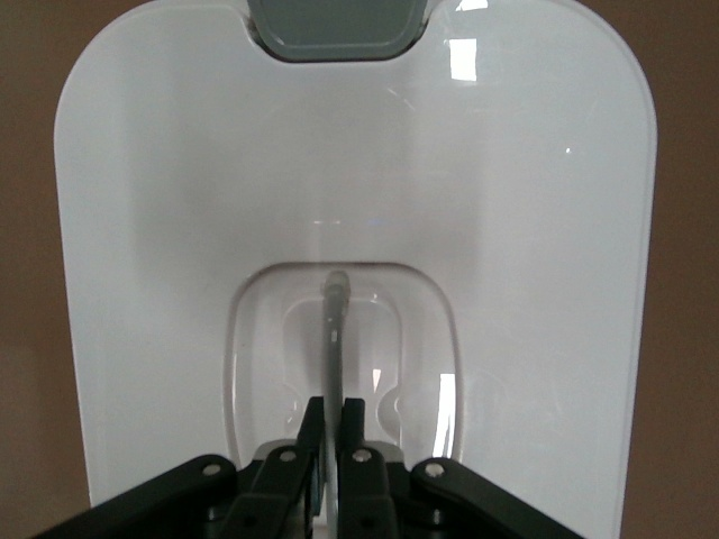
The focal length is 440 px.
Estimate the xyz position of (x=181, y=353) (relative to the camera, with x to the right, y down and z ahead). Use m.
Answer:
(-0.074, 0.032, 0.176)

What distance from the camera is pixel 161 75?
0.16m

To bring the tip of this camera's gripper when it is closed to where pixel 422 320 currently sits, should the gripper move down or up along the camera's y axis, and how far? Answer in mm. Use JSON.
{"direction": "up", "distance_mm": 44}

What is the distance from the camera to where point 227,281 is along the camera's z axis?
0.17m

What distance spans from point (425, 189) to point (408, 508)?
0.10m

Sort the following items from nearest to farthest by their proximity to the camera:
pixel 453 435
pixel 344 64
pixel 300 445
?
pixel 300 445, pixel 344 64, pixel 453 435

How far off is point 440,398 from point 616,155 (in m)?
0.11

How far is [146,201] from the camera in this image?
16.7cm

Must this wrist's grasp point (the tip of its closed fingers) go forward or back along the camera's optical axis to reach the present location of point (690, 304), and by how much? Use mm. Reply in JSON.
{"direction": "forward", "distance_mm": 208}

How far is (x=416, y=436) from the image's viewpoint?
17.6cm

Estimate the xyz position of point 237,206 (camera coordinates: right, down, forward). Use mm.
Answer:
(-48, -26, 165)

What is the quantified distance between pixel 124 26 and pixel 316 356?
0.464 ft

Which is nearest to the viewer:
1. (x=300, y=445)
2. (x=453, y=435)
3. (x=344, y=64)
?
(x=300, y=445)

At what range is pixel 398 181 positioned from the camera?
0.520ft

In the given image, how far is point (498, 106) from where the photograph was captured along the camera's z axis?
5.96 inches

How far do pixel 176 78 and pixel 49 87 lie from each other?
31.1cm

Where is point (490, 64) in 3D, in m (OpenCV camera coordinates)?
(0.044, -0.072, 0.149)

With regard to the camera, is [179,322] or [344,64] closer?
[344,64]

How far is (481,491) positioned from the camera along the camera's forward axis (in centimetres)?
10.2

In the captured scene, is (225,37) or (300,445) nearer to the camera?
(300,445)

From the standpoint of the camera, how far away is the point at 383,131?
155 millimetres

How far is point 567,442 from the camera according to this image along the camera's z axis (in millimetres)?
170

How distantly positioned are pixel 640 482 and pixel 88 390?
0.47 metres

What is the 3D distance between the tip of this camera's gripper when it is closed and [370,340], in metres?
0.04

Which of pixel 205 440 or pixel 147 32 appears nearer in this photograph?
pixel 147 32

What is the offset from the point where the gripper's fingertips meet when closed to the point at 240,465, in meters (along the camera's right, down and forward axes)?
(-0.043, 0.022, 0.026)

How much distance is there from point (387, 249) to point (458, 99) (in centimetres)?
5.9
